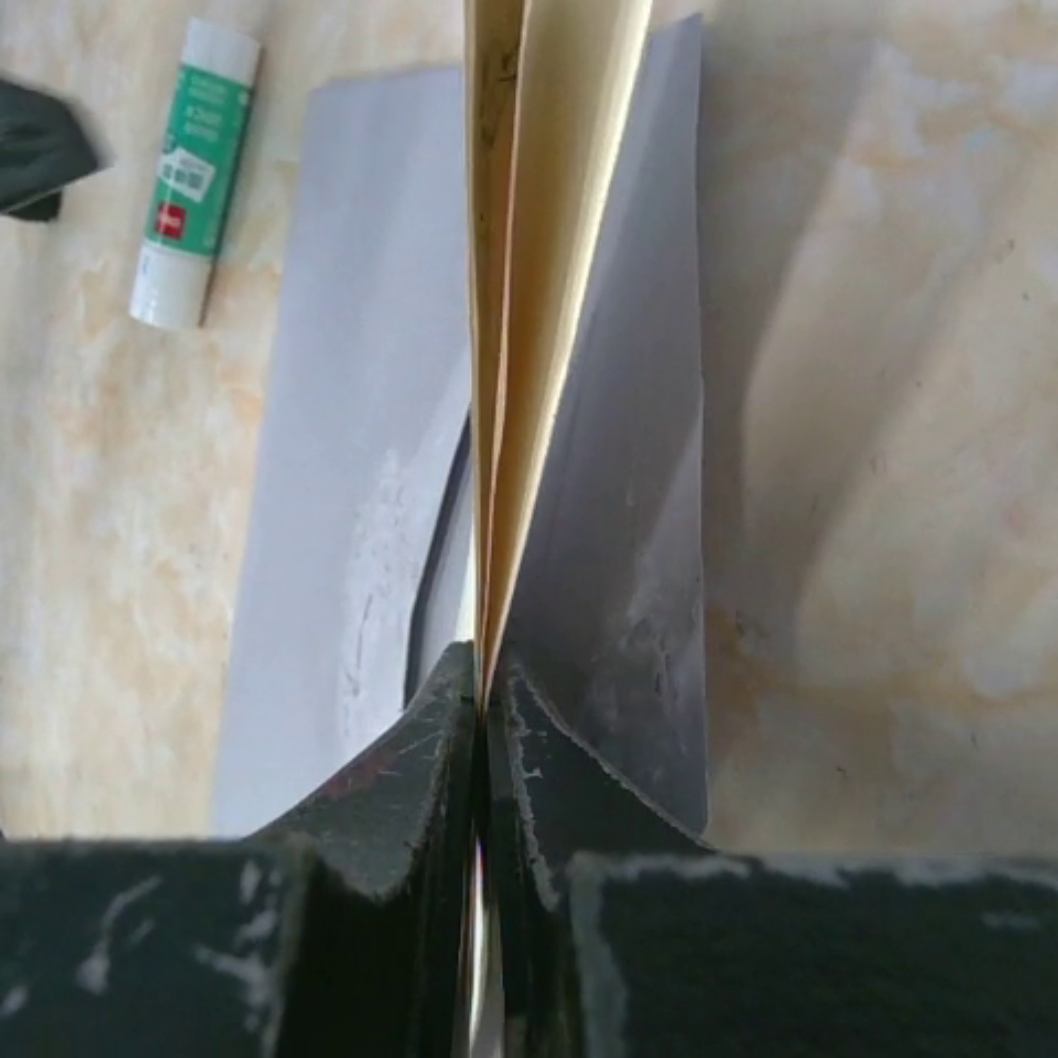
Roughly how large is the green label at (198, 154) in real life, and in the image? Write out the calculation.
True size ≈ 4.7 cm
Opposite edges: (178, 250), (216, 76)
Size in the image = √((216 − 178)² + (250 − 76)²) = 178 px
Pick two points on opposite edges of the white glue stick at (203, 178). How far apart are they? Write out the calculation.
True size ≈ 2.0 cm
Opposite edges: (158, 169), (231, 184)
Size in the image = √((231 − 158)² + (184 − 169)²) = 75 px
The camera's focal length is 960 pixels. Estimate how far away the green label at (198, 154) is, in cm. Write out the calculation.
Distance = focal length × true size ÷ size in the image = 960 × 4.7 ÷ 178 = 25.3 cm
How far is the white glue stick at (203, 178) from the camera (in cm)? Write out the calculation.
Distance = focal length × true size ÷ size in the image = 960 × 2.0 ÷ 75 = 25.6 cm
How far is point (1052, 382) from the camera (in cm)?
11.0
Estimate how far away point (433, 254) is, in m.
0.200
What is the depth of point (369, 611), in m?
0.208
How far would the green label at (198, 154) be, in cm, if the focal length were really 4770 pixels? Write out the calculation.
Distance = focal length × true size ÷ size in the image = 4770 × 4.7 ÷ 178 = 125.9 cm
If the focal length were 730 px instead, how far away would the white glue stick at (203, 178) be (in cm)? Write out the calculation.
Distance = focal length × true size ÷ size in the image = 730 × 2.0 ÷ 75 = 19.5 cm
